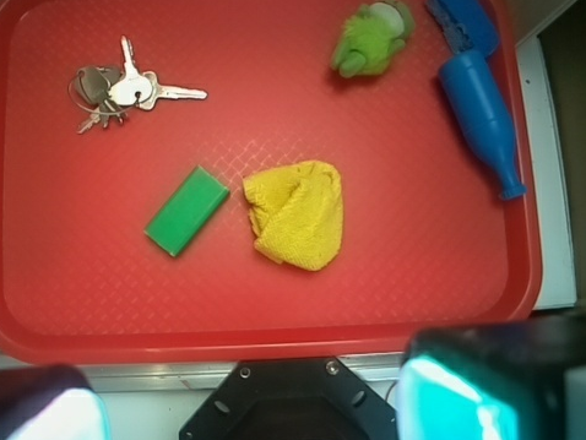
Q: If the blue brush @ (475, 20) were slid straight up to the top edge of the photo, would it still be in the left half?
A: no
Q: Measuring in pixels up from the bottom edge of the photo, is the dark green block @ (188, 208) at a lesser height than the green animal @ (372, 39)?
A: yes
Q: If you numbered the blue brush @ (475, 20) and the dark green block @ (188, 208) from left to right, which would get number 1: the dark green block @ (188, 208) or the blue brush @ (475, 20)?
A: the dark green block
